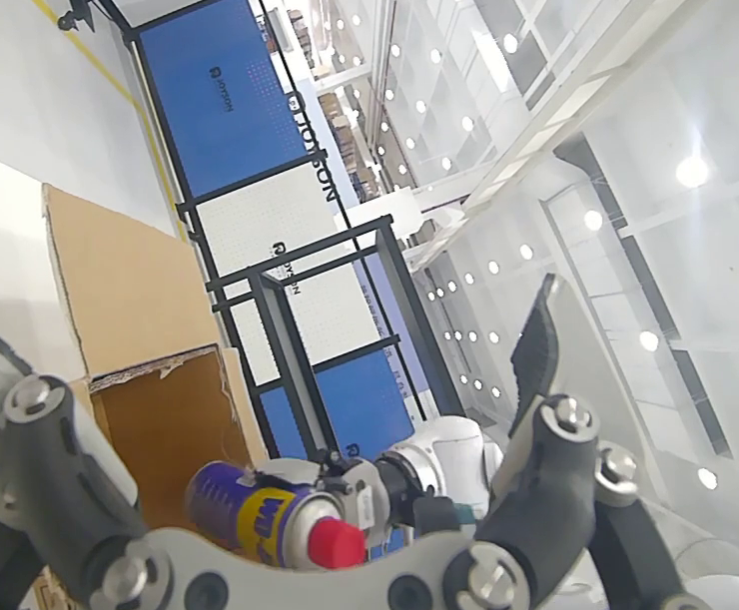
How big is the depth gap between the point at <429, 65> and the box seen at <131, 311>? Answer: 16.4 feet.
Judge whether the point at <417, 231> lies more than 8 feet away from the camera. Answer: Yes.
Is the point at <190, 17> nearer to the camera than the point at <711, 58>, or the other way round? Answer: The point at <190, 17>.
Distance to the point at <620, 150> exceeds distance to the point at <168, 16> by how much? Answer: 5.6 feet.
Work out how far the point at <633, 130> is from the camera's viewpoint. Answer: 16.3 feet.
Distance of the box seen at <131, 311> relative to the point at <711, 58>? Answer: 18.6 feet.
